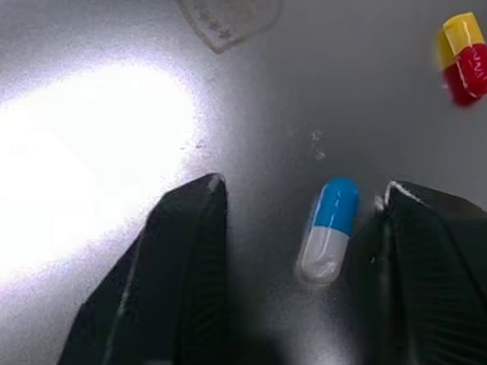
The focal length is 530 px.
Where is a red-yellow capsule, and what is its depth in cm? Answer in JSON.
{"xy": [462, 31], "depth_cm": 11.6}
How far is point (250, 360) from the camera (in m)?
0.093
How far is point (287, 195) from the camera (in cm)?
10.4
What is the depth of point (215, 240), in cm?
8.6
